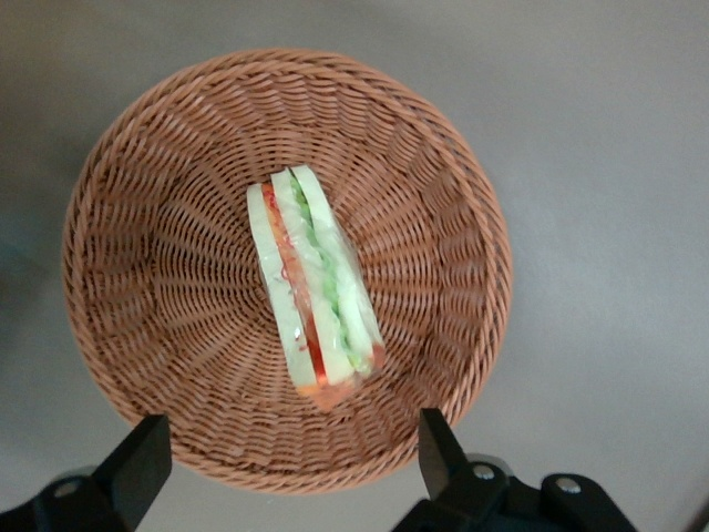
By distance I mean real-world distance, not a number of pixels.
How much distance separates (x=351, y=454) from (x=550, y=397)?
0.540 ft

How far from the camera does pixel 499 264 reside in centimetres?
26.8

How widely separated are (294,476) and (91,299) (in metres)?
0.18

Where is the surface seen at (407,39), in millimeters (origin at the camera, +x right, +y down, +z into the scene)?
(35, -163, 301)

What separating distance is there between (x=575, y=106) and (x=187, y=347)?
1.107 ft

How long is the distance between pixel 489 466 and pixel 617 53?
313mm

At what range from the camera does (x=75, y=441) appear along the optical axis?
363 millimetres

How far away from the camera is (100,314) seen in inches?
11.66

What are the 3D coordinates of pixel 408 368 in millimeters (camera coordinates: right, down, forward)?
(38, 73, 324)

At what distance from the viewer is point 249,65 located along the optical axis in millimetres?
253

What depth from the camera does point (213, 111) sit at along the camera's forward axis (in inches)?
11.03

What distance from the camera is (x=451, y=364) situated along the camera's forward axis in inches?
11.56

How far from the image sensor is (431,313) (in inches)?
12.60

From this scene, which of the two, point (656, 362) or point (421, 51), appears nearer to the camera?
point (421, 51)

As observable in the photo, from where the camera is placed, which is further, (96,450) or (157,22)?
(96,450)

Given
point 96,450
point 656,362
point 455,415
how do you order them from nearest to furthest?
1. point 455,415
2. point 656,362
3. point 96,450

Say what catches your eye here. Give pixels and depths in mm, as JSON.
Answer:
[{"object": "basket", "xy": [145, 278], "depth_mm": 321}, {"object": "sandwich", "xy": [316, 288], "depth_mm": 227}]

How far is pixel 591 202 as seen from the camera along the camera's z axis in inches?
12.39
